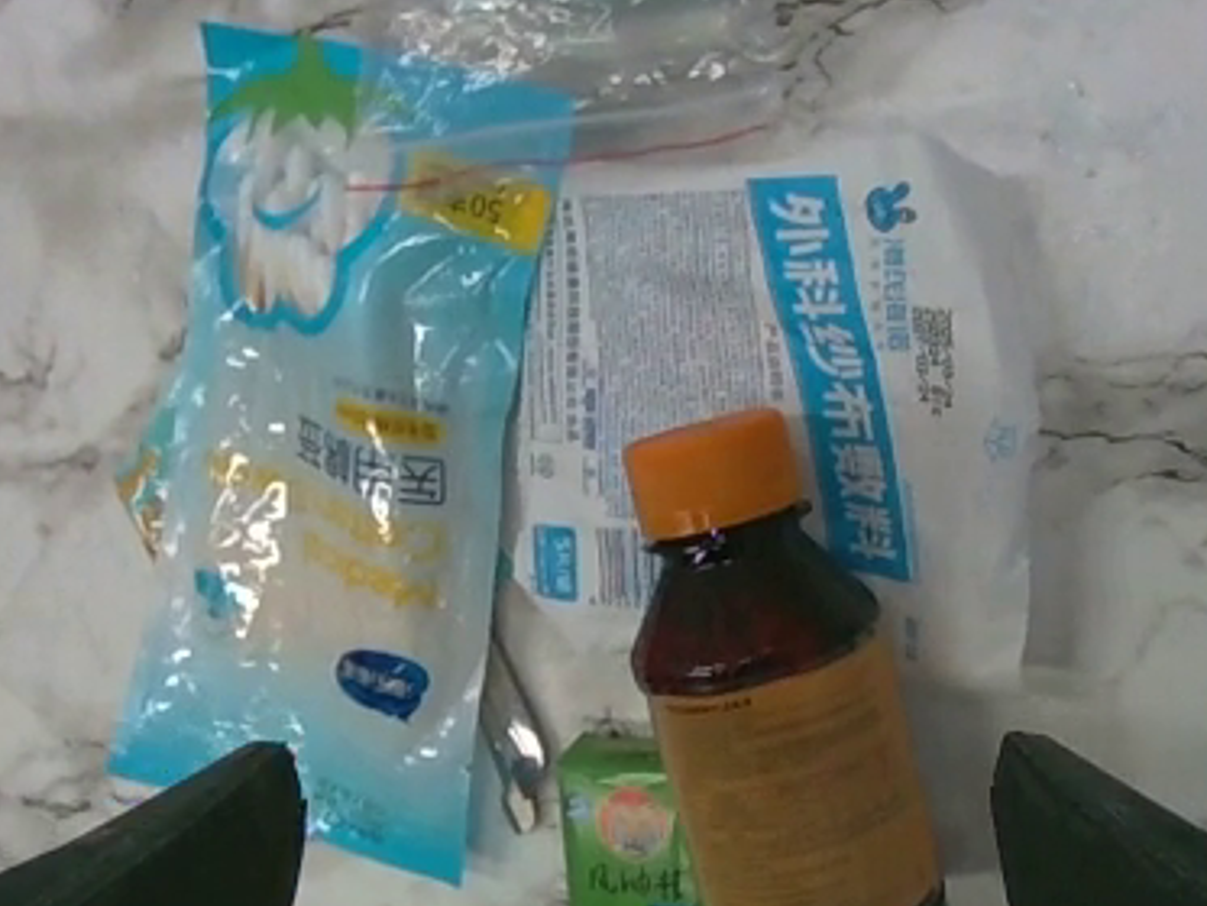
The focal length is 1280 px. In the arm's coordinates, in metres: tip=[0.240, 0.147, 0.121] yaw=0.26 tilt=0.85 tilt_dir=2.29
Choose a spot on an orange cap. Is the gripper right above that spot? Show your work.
Orange cap: at (710, 477)
Where the gripper would land: (838, 672)
Offset right in the picture ≈ -0.021 m
Offset up in the picture ≈ 0.031 m
Picture right, in the arm's axes = (cos(yaw), sin(yaw)) = (cos(0.26), sin(0.26)) = (0.966, 0.257)
Picture up, in the arm's axes = (-sin(yaw), cos(yaw)) = (-0.257, 0.966)
Move = offset right * picture right + offset up * picture up = -0.021 * (0.966, 0.257) + 0.031 * (-0.257, 0.966) = (-0.028, 0.025) m
Goal = tip + move = (0.240, 0.147) + (-0.028, 0.025) = (0.212, 0.172) m
Distance to move = sqrt((-0.028)^2 + 0.025^2) = 0.038 m
Lined up (within 0.02 m)? 0.038 >= 0.02, so no
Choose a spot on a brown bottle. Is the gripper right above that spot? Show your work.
Brown bottle: at (762, 655)
Where the gripper would land: (838, 672)
Offset right in the picture ≈ -0.012 m
Offset up in the picture ≈ 0.003 m
Picture right, in the arm's axes = (cos(yaw), sin(yaw)) = (cos(0.26), sin(0.26)) = (0.966, 0.257)
Picture up, in the arm's axes = (-sin(yaw), cos(yaw)) = (-0.257, 0.966)
Move = offset right * picture right + offset up * picture up = -0.012 * (0.966, 0.257) + 0.003 * (-0.257, 0.966) = (-0.012, 0.000) m
Goal = tip + move = (0.240, 0.147) + (-0.012, 0.000) = (0.228, 0.147) m
Distance to move = sqrt((-0.012)^2 + 0.000^2) = 0.012 m
Lined up (within 0.02 m)? 0.012 < 0.02, so yes
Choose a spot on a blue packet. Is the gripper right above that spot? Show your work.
Blue packet: at (321, 454)
Where the gripper would land: (838, 672)
Offset right in the picture ≈ -0.123 m
Offset up in the picture ≈ 0.035 m
Picture right, in the arm's axes = (cos(yaw), sin(yaw)) = (cos(0.26), sin(0.26)) = (0.966, 0.257)
Picture up, in the arm's axes = (-sin(yaw), cos(yaw)) = (-0.257, 0.966)
Move = offset right * picture right + offset up * picture up = -0.123 * (0.966, 0.257) + 0.035 * (-0.257, 0.966) = (-0.128, 0.002) m
Goal = tip + move = (0.240, 0.147) + (-0.128, 0.002) = (0.112, 0.149) m
Distance to move = sqrt((-0.128)^2 + 0.002^2) = 0.128 m
Lined up (within 0.02 m)? 0.128 >= 0.02, so no
